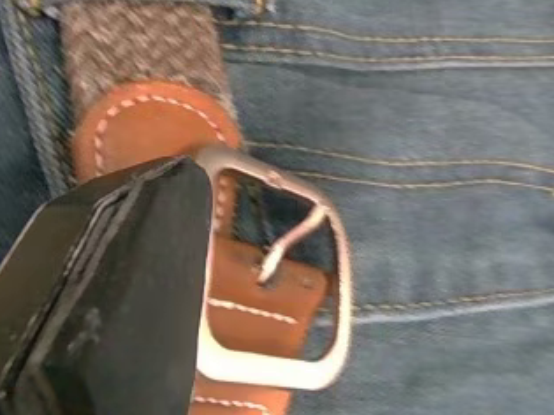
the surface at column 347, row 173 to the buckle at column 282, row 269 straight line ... 40 mm
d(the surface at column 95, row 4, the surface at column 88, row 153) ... 29 mm
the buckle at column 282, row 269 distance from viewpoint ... 137 mm
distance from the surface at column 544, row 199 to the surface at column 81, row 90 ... 133 mm
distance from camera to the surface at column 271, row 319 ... 133 mm
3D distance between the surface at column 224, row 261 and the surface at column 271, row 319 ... 14 mm
